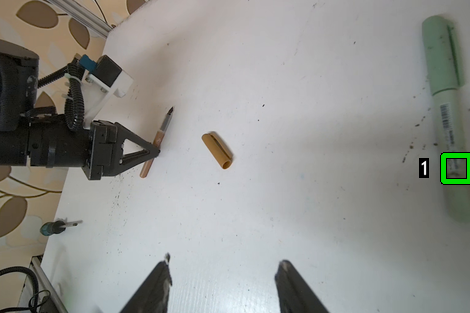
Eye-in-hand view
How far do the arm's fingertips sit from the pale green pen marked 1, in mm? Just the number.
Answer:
158
